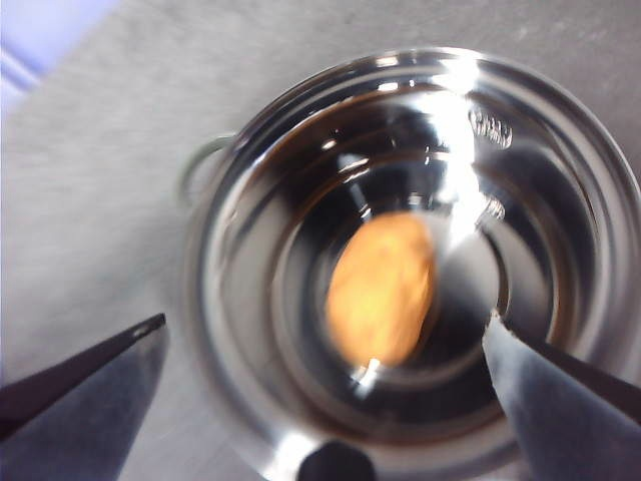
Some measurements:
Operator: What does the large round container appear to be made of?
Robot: Shiny metal
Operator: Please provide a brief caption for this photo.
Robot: Orange object inside a shiny round vessel
Operator: Measure the straight-line distance from point (539,258) to the orange-brown potato at (381,291). Give it in mm. Just the number.
Robot: 110
Operator: Which one is closer to the lens, point (539,258) or point (300,241), in this image?
Robot: point (539,258)
Operator: hey which is further back, point (443,39) or the orange-brown potato at (381,291)
Robot: point (443,39)
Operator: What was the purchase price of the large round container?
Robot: The price of the container cannot be determined from this photo.
Operator: Is point (396,252) or is point (597,91) the farther one from the camera?
Robot: point (597,91)
